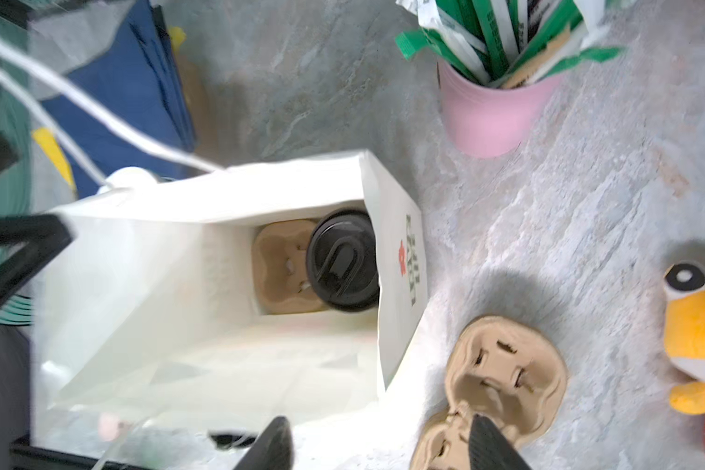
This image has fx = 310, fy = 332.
Question: Find the distance between the black lid and the camera.
A) 16.0 inches
B) 10.5 inches
Answer: B

Question: Distance of the brown carrier from the lens?
A) 34.0 inches
B) 15.7 inches
Answer: B

Question: Operator question: is the black lid to the gripper's left in this view?
A) No
B) Yes
Answer: B

Question: left or right of the gripper, the brown carrier?
A) left
B) right
Answer: A

